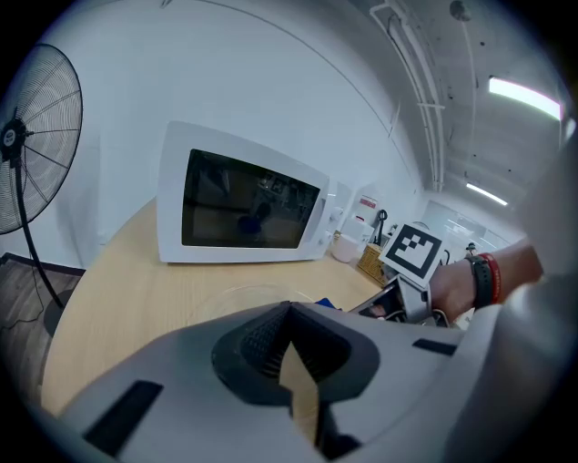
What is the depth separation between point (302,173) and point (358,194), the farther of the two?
I'd say 1296 millimetres.
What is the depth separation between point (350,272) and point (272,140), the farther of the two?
I'd say 412 millimetres.
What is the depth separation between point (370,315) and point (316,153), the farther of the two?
I'd say 937 millimetres.
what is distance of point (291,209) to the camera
I'd say 304 millimetres.
